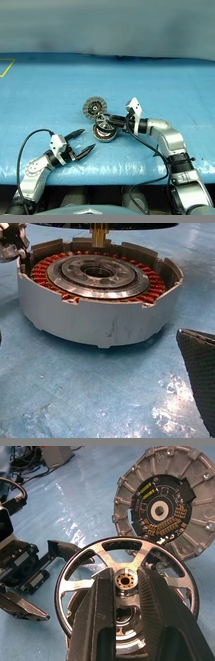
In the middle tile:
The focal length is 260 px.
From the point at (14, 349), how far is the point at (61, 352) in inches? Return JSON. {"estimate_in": 1}
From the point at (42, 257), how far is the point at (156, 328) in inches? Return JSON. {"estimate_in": 4}
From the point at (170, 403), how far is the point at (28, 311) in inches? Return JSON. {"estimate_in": 3}
